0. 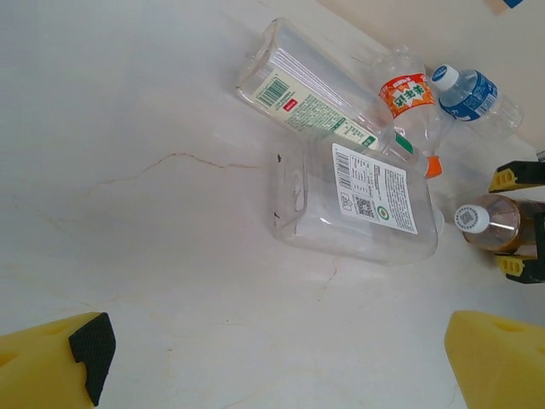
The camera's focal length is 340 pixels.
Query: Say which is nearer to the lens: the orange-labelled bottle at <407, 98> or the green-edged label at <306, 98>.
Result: The green-edged label is in front.
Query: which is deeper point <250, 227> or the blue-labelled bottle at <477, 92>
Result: The more distant is the blue-labelled bottle at <477, 92>.
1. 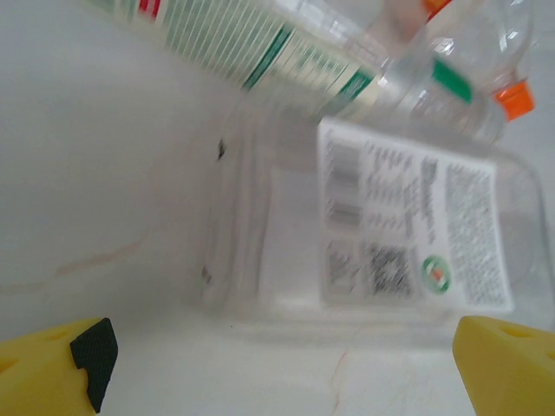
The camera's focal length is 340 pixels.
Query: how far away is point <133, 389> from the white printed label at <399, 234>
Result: 10.4 centimetres or so.
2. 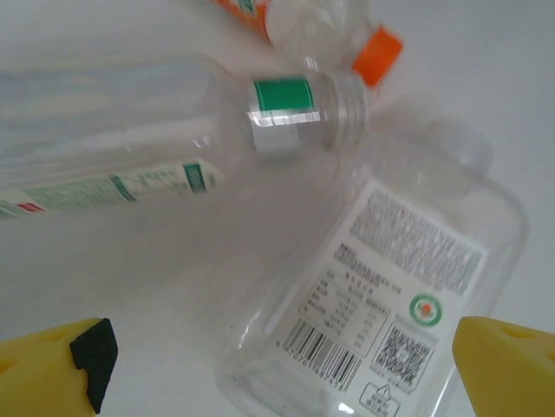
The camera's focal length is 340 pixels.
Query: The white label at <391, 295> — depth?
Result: Looks like 13.7 centimetres.
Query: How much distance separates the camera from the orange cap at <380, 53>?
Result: It's roughly 18.1 centimetres from the lens.
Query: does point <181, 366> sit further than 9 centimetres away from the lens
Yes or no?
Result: yes
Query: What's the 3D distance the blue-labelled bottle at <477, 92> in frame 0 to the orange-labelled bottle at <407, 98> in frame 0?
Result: That's roughly 18.5 centimetres.
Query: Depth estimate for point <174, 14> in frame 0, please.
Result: I'd estimate 28.7 centimetres.
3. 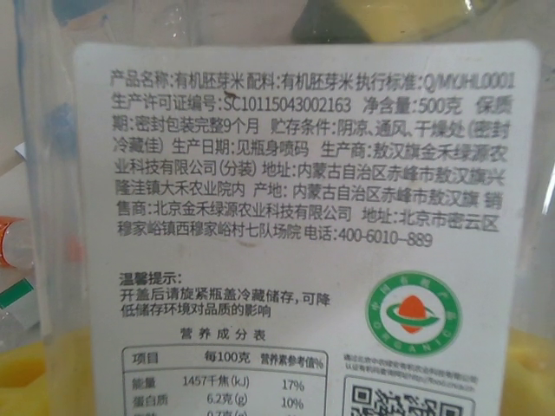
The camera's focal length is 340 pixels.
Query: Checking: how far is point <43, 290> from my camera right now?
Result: About 33.0 centimetres from the camera.
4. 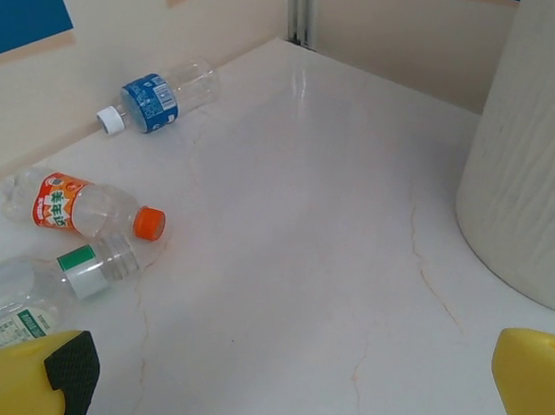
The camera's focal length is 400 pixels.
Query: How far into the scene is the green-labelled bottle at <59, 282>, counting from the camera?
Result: It's 31.6 centimetres away.
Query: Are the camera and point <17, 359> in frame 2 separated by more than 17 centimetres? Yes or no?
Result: no
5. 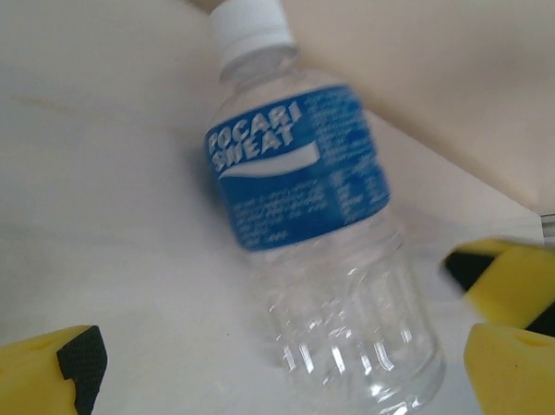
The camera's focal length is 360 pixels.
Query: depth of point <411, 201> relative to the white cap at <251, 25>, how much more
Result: Roughly 14.1 centimetres.
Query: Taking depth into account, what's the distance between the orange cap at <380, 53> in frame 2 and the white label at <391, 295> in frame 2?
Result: ~12.5 centimetres
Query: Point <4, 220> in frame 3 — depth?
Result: 34.0 centimetres.
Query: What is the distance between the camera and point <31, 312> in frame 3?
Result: 32.7 centimetres from the camera.
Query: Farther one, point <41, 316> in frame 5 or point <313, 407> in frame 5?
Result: Looks like point <313, 407> in frame 5.
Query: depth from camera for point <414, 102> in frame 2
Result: The camera is 21.6 centimetres from point <414, 102> in frame 2.
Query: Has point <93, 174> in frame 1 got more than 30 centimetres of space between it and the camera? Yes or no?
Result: no
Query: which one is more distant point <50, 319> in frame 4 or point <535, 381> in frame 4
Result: Point <50, 319> in frame 4.
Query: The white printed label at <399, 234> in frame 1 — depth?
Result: The camera is 11.2 centimetres from the white printed label at <399, 234> in frame 1.
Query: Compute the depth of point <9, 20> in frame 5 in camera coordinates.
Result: It's about 11.2 centimetres away.
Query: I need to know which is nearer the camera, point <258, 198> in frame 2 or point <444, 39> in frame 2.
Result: Point <258, 198> in frame 2 is closer to the camera.
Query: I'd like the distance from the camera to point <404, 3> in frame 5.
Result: It's about 17.0 centimetres away.
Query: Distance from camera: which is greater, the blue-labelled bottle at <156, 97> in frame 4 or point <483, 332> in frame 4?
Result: My answer is the blue-labelled bottle at <156, 97> in frame 4.
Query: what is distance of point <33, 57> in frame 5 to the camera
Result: It's about 11.5 centimetres away.
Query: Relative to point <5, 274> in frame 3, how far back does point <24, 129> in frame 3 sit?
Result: About 10.8 centimetres.
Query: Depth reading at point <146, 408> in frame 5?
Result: Maybe 12.1 centimetres.
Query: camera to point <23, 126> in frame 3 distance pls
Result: I'd say 46.3 centimetres.
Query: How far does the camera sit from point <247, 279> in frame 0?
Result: Roughly 23.1 centimetres from the viewpoint.
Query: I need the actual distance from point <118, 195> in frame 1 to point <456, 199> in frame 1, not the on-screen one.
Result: approx 12.6 centimetres
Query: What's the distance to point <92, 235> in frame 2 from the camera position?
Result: 18.8 centimetres or so.
